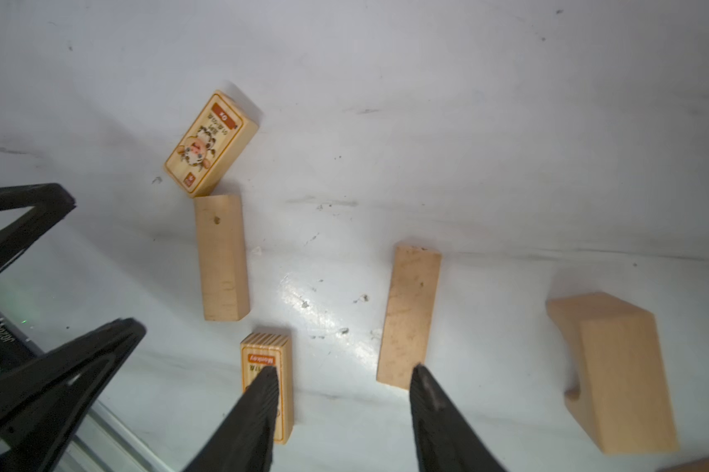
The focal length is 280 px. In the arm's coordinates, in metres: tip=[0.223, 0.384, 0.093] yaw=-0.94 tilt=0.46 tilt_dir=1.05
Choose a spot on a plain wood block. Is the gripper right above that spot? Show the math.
Plain wood block: at (619, 404)
Going straight down, the gripper lands at: (366, 302)
Error right in the image ≈ 0.116 m
Error up in the image ≈ -0.028 m
Image right, in the arm's axes = (cos(yaw), sin(yaw)) = (cos(-0.94), sin(-0.94)) = (0.590, -0.808)
Image up, in the arm's axes = (-sin(yaw), cos(yaw)) = (0.808, 0.590)
Move = error right · image right + error up · image up = 0.116 · (0.590, -0.808) + (-0.028) · (0.808, 0.590) = (0.046, -0.110) m
Target = tip + move = (0.223, 0.384) + (0.046, -0.110) = (0.269, 0.274) m
Length of the move = √(0.046² + (-0.110)²) = 0.119 m
Lined up (within 0.02 m)? 0.119 ≥ 0.02, so no
